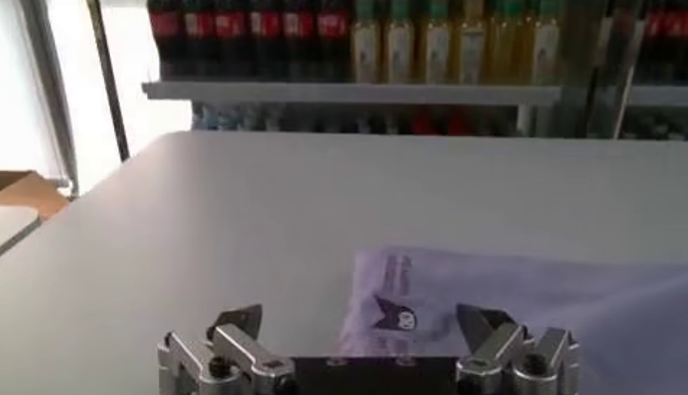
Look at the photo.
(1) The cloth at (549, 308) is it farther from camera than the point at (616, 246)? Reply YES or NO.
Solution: NO
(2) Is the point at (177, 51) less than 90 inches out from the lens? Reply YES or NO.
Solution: YES
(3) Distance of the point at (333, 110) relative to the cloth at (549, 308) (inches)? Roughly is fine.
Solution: That's roughly 42 inches.
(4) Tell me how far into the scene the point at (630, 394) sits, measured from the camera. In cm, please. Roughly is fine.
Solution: I'd estimate 22 centimetres.
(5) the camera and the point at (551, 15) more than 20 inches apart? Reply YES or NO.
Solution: YES
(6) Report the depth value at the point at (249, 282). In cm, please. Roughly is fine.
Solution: Depth: 28 centimetres.
